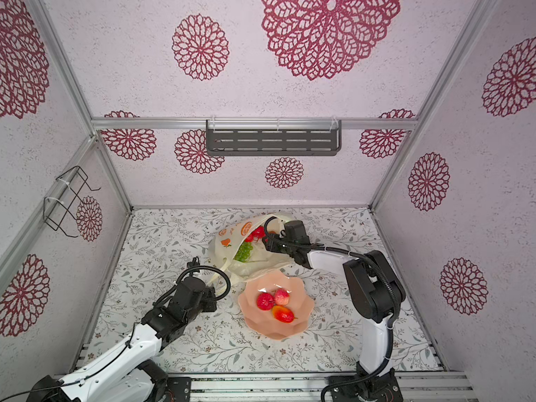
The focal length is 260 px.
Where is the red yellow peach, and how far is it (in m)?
(282, 297), 0.885 m
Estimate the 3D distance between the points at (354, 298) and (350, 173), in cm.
74.1
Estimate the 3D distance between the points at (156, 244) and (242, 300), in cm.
45.5
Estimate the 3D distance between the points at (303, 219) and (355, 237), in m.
0.23
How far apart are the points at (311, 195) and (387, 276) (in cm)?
74.8
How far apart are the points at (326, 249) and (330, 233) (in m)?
0.47
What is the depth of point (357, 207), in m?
1.24
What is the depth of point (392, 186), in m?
1.15
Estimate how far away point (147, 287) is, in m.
0.98
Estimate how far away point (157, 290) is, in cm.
96.5
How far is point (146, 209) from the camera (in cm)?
123.9
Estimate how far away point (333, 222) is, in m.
1.19
